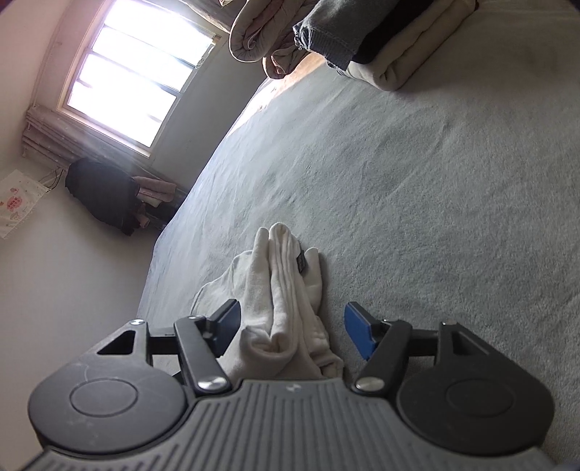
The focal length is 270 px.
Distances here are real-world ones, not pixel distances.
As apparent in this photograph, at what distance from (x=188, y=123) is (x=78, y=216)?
141.3 centimetres

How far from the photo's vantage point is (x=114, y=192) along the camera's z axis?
2.075 m

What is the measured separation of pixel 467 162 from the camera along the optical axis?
0.139 m

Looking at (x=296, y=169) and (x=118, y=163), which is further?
(x=118, y=163)

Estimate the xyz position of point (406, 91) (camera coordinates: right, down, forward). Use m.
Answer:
(0.116, -0.152, 0.225)

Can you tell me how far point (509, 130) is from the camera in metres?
0.116

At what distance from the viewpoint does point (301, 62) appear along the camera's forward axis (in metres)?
0.699

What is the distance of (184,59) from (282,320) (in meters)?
2.680

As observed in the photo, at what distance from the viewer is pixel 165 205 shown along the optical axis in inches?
97.37

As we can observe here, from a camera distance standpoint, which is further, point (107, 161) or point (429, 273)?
point (107, 161)

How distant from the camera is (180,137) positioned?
2266mm

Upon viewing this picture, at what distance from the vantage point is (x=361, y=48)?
8.23 inches

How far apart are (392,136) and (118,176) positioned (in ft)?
8.413

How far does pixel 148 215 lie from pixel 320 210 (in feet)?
8.563

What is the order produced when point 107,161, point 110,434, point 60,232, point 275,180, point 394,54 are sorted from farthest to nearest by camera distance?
point 107,161 → point 60,232 → point 275,180 → point 394,54 → point 110,434

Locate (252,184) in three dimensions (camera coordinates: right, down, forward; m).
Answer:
(-0.072, -0.105, 0.489)

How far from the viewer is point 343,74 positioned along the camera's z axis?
354mm

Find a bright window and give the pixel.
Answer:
[134,80]
